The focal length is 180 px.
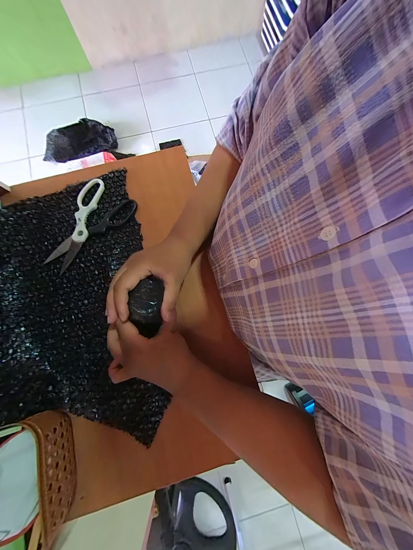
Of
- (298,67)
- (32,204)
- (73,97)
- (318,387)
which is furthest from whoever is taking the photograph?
(73,97)

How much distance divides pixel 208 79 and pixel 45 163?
1240mm

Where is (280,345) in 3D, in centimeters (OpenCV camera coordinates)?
(7.8, 7.4, 19.3)

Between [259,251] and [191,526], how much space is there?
4.294 ft

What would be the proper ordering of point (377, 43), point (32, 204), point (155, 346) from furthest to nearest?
point (32, 204)
point (155, 346)
point (377, 43)

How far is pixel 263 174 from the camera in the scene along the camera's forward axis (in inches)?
7.16

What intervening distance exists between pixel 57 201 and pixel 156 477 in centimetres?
52.1

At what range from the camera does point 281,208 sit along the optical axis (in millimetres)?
179

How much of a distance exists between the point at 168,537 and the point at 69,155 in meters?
1.869

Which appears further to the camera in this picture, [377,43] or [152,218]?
[152,218]

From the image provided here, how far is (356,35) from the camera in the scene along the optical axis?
116 millimetres

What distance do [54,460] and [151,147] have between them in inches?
60.31

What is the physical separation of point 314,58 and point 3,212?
0.496m

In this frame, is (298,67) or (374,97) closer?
(374,97)

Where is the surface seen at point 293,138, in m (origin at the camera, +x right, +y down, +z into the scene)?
(0.075, -0.117, 0.159)

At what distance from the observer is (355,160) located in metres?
0.132

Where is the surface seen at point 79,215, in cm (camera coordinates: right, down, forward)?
(-24.5, -11.6, 35.7)

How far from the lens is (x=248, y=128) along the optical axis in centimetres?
25.4

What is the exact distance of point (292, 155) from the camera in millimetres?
164

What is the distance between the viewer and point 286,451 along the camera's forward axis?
21.1cm

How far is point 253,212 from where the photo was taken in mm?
200

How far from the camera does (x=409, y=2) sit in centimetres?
10.3
